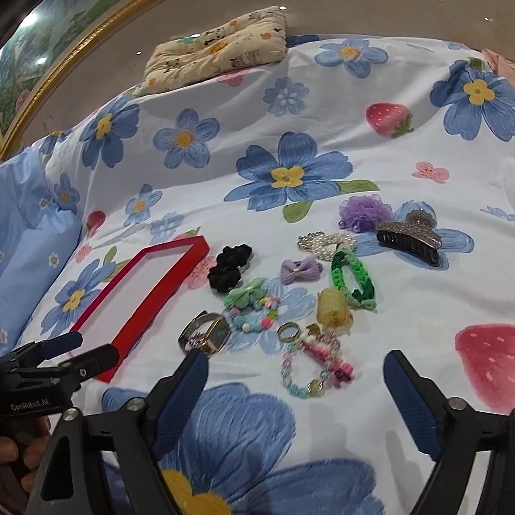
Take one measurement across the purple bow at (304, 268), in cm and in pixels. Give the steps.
Physical size: about 5.1 cm
Edges: (280, 273), (322, 266)
Size in pixels = sqrt((322 - 280)^2 + (273 - 266)^2) = 43 px
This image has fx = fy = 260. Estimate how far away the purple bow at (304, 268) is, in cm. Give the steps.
Depth = focal length * physical size / size in pixels = 260 * 5.1 / 43 = 30.8 cm
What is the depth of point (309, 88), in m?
0.484
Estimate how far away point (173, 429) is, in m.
0.072
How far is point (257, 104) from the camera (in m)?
0.512
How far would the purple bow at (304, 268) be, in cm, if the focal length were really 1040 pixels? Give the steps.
Depth = focal length * physical size / size in pixels = 1040 * 5.1 / 43 = 123.3 cm
